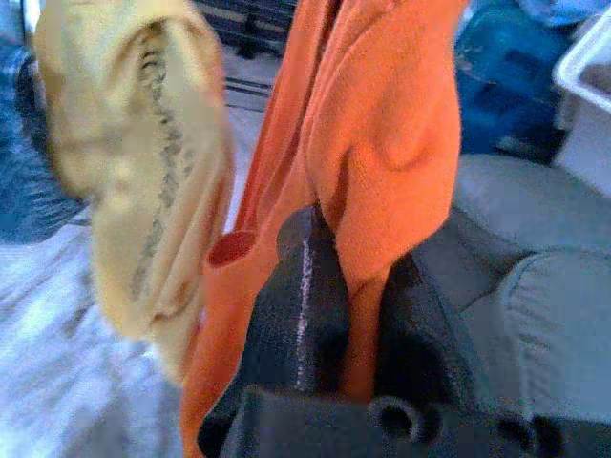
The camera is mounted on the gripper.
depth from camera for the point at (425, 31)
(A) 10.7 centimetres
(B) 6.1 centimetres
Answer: (B) 6.1 centimetres
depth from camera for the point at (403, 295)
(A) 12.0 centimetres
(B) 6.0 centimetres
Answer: (B) 6.0 centimetres
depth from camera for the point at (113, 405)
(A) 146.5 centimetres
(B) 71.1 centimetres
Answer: (B) 71.1 centimetres
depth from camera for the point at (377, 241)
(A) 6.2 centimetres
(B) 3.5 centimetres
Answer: (A) 6.2 centimetres
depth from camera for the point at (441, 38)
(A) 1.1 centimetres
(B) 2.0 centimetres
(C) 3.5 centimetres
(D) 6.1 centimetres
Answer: (D) 6.1 centimetres
